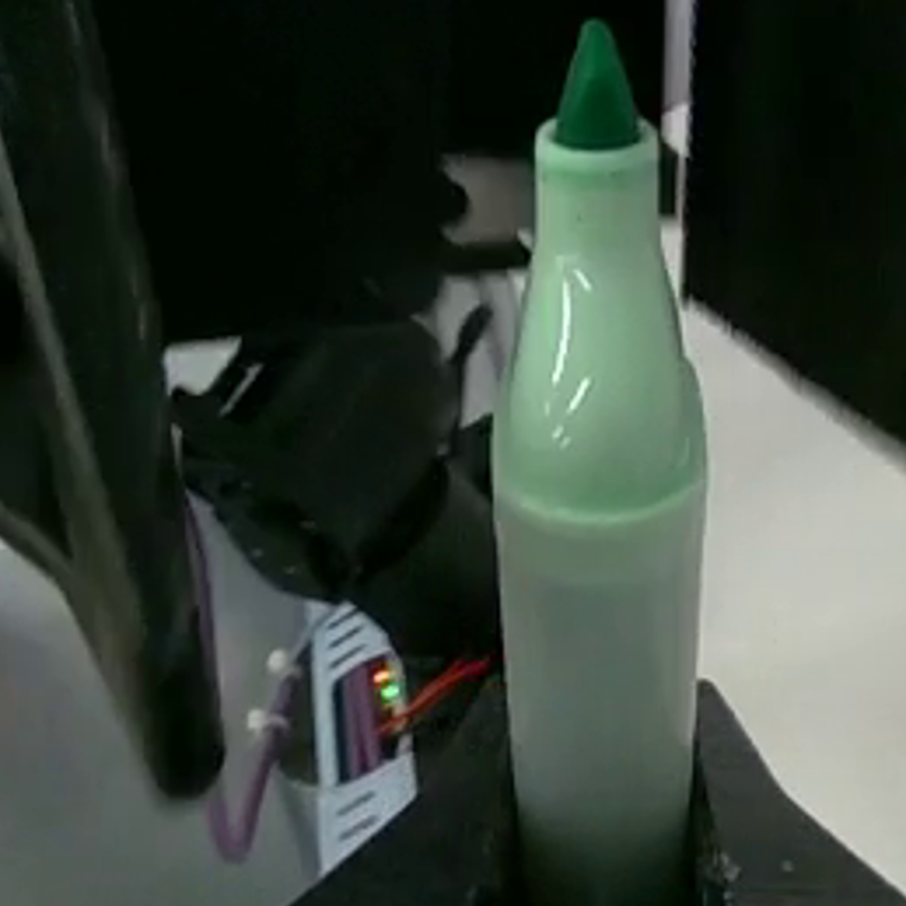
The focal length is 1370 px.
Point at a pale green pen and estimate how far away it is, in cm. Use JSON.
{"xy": [599, 425], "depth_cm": 8.2}
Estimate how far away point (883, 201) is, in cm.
11.4
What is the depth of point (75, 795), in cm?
59.9
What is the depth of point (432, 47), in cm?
14.1
